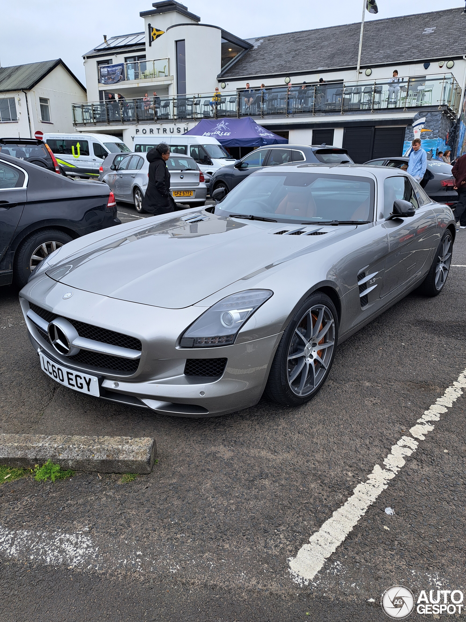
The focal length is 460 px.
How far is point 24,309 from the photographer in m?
3.05

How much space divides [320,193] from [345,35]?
2954cm

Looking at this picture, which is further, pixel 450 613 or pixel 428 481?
pixel 428 481

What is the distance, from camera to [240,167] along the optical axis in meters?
12.5

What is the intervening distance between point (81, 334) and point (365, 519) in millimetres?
1719

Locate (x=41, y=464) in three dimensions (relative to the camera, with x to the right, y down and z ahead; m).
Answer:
(-0.96, 0.77, 2.30)

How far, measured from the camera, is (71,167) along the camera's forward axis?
1839 cm

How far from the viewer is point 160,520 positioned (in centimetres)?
201

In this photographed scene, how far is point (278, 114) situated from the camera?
24.0m

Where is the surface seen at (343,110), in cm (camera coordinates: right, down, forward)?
(543, -982, 2252)

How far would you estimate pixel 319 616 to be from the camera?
1.61m

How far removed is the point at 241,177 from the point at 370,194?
29.0ft

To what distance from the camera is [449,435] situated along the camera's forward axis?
8.77ft

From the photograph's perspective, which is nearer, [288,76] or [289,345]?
[289,345]

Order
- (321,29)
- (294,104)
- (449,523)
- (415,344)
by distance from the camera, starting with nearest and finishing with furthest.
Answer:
(449,523), (415,344), (294,104), (321,29)

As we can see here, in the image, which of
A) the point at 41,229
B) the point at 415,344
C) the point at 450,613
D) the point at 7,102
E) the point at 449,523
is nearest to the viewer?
the point at 450,613

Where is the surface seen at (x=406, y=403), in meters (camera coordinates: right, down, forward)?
(1.14, 0.61, 3.02)

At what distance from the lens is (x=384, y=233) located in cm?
366

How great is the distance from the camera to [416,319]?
15.0 ft

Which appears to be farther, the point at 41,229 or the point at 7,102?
the point at 7,102

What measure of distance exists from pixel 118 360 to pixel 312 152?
9.77 m

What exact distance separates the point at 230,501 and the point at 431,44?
2879cm

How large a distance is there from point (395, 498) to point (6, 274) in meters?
4.16
